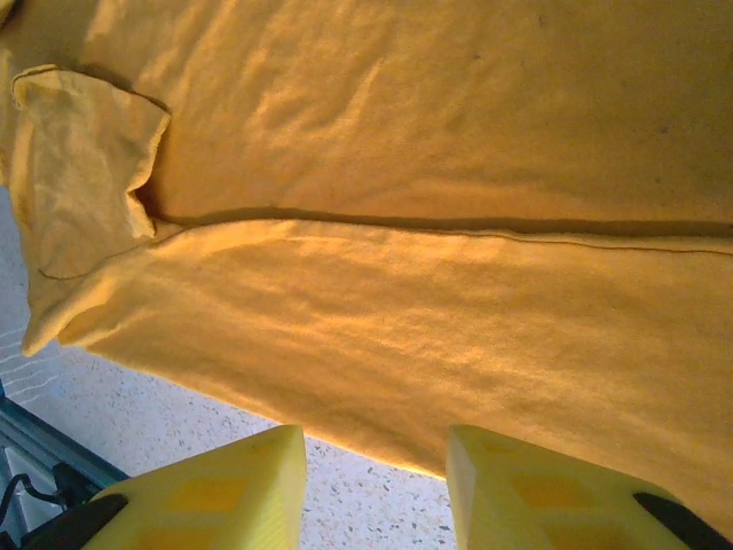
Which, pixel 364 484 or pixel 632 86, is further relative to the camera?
pixel 364 484

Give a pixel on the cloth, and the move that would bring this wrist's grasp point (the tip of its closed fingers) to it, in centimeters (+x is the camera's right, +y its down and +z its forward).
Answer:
[435, 172], offset (2.5, -7.6, 7.9)

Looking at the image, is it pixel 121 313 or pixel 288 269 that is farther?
pixel 121 313

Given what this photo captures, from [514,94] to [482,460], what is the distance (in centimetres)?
12.3

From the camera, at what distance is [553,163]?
0.148 metres

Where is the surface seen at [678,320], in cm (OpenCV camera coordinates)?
(9.6, 1.3, 13.8)

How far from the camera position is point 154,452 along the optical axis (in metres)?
0.371

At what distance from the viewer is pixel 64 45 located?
295mm

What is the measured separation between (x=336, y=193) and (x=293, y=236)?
3.3 centimetres

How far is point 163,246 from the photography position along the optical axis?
27.5 centimetres

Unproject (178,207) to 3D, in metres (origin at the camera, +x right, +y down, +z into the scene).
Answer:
(-0.114, -0.043, 0.267)

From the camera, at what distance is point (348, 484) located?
0.801 feet

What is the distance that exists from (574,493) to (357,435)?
0.540 ft

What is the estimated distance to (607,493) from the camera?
62mm

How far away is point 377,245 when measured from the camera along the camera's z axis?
0.194m

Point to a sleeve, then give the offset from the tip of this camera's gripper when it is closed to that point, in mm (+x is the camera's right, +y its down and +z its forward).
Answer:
(80, 172), offset (-211, -113, 230)

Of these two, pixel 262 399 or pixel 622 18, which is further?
pixel 262 399

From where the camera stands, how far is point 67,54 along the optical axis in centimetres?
29.5

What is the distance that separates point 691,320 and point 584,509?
10.4cm
